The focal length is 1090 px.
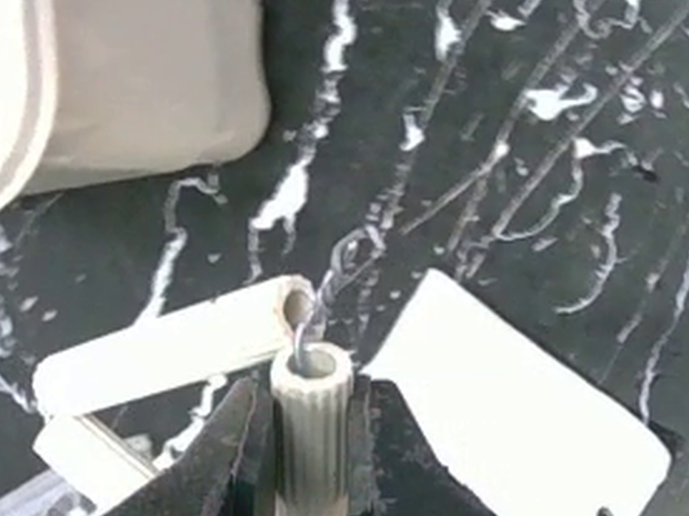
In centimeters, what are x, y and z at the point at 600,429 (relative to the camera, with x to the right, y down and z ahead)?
(7.8, 5.2, 32.7)

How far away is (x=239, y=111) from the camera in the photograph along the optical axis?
35.5cm

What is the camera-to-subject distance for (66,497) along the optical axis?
1.336 ft

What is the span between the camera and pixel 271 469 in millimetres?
125

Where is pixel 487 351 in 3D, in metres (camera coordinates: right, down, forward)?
(0.045, 0.030, 0.343)

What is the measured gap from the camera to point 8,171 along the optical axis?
250 mm

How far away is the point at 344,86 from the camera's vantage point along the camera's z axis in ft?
1.213

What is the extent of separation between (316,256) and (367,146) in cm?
4.2

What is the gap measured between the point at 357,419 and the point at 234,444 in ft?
0.055

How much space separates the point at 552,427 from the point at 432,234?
0.239ft

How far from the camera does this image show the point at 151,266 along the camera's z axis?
0.411 meters

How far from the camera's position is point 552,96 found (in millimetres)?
335

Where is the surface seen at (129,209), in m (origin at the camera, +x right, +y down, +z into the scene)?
(-0.082, -0.018, 0.416)

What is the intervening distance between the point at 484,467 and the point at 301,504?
0.701 ft

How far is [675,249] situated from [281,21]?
0.516 ft

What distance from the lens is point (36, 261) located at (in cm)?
44.0

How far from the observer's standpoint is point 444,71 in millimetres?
352
